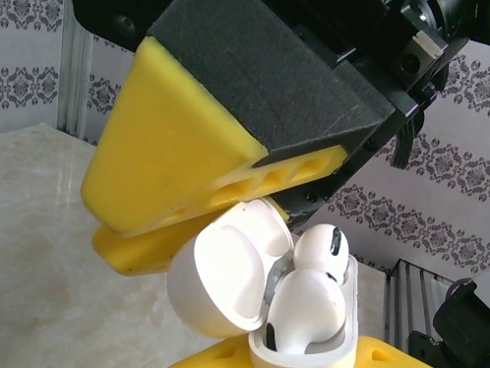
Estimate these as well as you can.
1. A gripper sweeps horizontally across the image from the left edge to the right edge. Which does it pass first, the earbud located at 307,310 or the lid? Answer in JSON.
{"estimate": "the lid"}
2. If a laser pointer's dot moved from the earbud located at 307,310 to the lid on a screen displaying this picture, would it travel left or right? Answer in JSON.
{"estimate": "left"}
